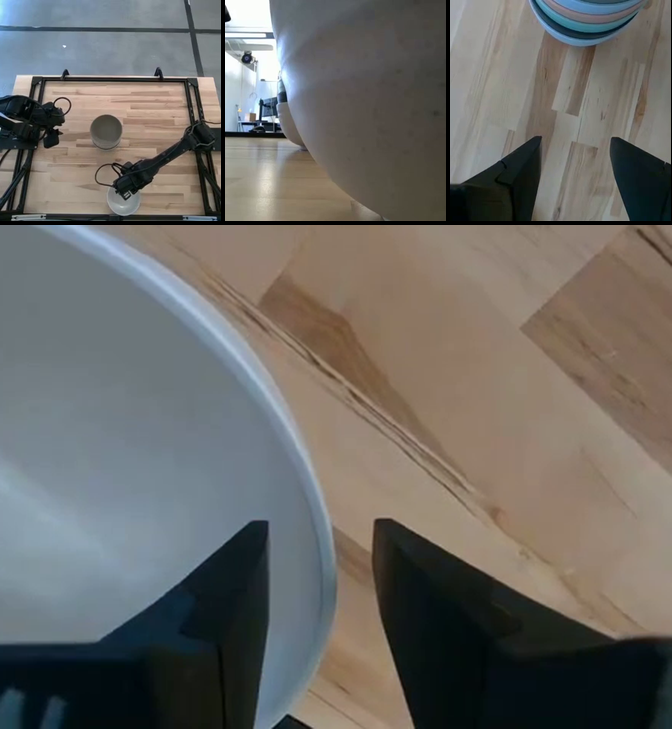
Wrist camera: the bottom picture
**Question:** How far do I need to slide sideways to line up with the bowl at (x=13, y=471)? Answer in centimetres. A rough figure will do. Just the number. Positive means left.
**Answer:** +9

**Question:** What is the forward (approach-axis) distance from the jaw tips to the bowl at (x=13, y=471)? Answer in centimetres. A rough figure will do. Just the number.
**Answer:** 4

